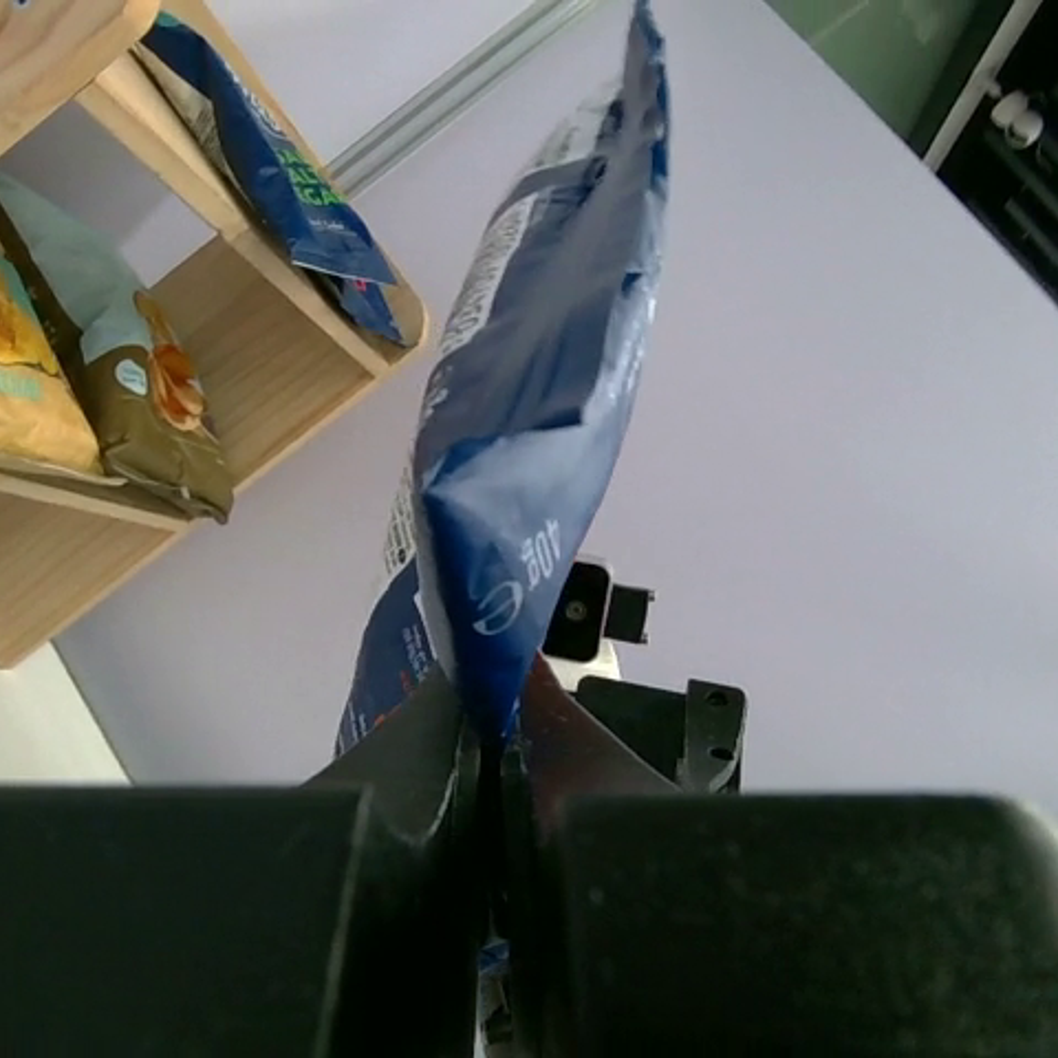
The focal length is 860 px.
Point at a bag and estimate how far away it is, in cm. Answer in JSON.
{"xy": [126, 364], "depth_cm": 58.8}
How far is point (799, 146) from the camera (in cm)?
83.6
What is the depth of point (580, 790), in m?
0.079
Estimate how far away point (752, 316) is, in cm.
82.4
